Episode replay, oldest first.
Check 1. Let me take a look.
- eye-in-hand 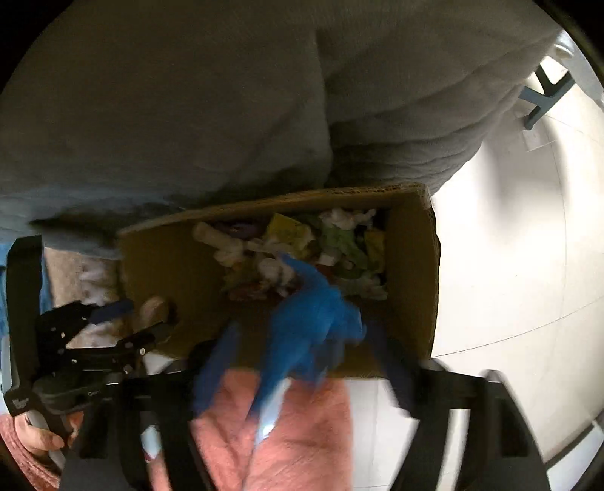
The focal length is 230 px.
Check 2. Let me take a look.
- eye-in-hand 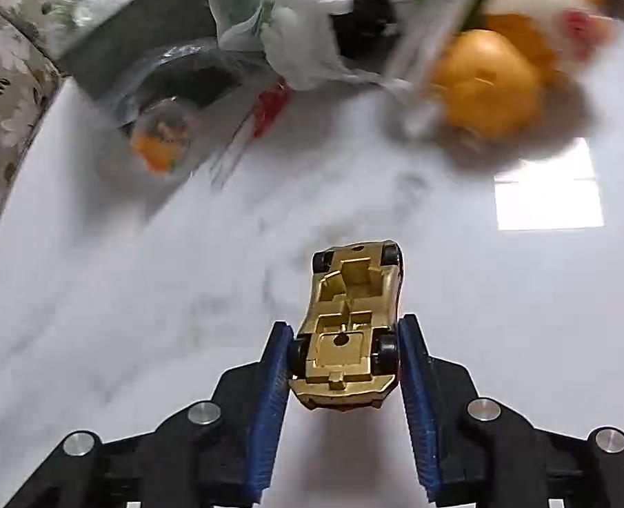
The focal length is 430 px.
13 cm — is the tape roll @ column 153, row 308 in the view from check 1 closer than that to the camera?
no
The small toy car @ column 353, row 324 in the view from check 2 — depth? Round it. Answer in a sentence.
The small toy car @ column 353, row 324 in the view from check 2 sits about 12 cm away.
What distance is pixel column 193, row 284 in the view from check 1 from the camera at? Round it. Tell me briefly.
42 cm from the camera.
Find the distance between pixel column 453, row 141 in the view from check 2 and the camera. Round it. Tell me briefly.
Looks like 19 cm.
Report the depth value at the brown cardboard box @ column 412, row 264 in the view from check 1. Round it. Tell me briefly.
Maybe 27 cm.
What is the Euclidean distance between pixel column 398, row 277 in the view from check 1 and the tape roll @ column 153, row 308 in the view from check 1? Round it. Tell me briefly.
Around 39 cm, point to point.
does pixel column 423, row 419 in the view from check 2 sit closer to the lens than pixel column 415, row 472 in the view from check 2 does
yes
